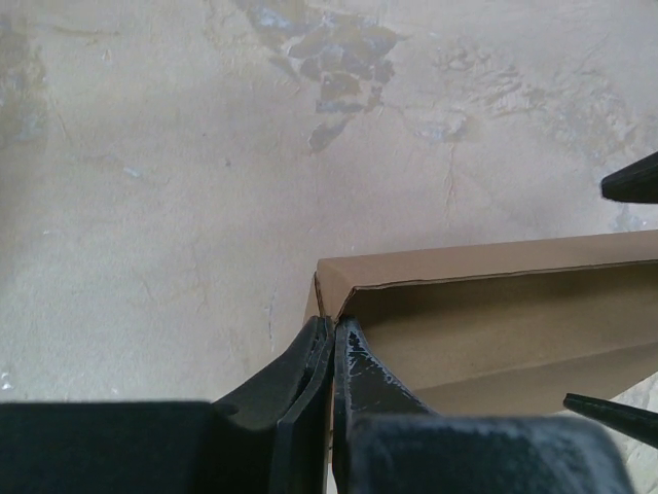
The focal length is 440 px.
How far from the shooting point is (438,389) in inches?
5.84

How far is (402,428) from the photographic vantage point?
1.25 inches

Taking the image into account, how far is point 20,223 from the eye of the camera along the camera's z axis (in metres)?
0.237

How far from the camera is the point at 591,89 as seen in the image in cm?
35.2

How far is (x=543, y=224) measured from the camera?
31.0 cm

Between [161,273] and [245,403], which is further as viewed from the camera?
[161,273]

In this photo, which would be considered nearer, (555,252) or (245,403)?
(245,403)

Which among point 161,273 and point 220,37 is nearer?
point 161,273

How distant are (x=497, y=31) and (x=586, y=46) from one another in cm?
8.9

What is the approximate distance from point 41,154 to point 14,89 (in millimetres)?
41

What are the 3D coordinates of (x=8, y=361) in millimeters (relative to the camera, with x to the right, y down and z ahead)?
(-154, 55, 221)

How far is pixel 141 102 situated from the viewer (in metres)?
0.265

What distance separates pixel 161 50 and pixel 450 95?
0.195 meters

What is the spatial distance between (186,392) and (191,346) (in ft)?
0.078

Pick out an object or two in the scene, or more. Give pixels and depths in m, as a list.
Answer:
- paper box (533,310): 0.165 m

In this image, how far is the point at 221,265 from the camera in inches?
10.00

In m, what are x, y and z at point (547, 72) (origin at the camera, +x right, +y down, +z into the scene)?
(0.176, -0.141, 0.345)

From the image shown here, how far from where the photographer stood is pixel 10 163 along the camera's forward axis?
242mm
